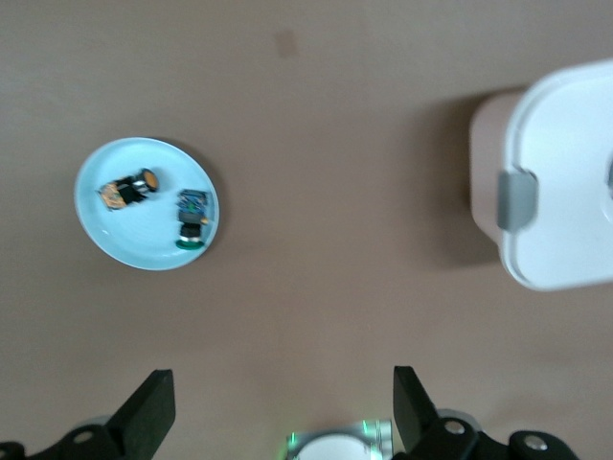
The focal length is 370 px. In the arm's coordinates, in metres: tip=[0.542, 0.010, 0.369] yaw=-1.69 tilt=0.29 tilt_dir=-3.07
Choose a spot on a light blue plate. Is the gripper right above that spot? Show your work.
Light blue plate: at (137, 234)
Going straight down, the gripper lands at: (285, 178)
Gap right in the image ≈ -0.217 m
Gap up in the image ≈ -0.074 m
Image right, in the arm's axes = (cos(yaw), sin(yaw)) = (cos(-1.69), sin(-1.69)) = (-0.119, -0.993)
Image up, in the arm's axes = (-sin(yaw), cos(yaw)) = (0.993, -0.119)
Move = gap right × image right + gap up × image up = -0.217 × (-0.119, -0.993) + (-0.074) × (0.993, -0.119) = (-0.048, 0.224) m
New position = tip + move = (0.542, 0.010) + (-0.048, 0.224) = (0.494, 0.234) m
Length of the move = √((-0.048)² + 0.224²) = 0.229 m
Lined up (within 0.02 m)? 0.229 ≥ 0.02, so no
